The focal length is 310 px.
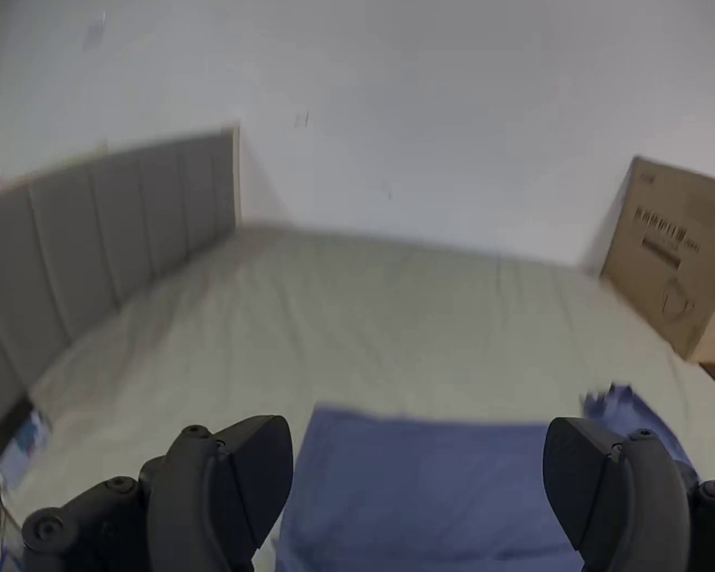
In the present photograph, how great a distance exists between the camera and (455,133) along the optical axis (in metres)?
0.936

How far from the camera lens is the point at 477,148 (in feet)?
3.089

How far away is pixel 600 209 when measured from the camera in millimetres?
921

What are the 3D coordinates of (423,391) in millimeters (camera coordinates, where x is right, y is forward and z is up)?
(105, 488, -175)

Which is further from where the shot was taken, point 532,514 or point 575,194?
point 575,194

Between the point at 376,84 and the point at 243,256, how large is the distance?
2.316ft

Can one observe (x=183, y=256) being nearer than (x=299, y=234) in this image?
Yes

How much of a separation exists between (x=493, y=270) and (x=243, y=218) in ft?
3.275

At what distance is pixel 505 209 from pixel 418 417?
2.857ft

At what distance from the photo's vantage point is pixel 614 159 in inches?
32.12

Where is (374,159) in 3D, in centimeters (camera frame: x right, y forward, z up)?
(4.7, 103.6, 44.3)

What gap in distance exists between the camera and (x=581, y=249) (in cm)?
101.2

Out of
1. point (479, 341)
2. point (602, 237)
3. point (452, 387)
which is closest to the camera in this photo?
point (452, 387)

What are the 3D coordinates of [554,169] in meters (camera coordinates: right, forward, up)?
(0.685, 0.903, 0.424)

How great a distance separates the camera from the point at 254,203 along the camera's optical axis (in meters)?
1.200

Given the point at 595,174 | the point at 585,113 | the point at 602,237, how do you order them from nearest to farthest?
the point at 585,113 < the point at 595,174 < the point at 602,237

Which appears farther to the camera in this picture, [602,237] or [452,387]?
[602,237]

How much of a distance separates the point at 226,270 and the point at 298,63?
0.748m

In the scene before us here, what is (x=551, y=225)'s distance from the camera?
1001 millimetres

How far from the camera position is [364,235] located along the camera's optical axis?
114.3 cm

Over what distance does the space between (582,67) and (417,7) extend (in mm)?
606

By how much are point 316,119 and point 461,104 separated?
50.4cm

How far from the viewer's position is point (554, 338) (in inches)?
24.06
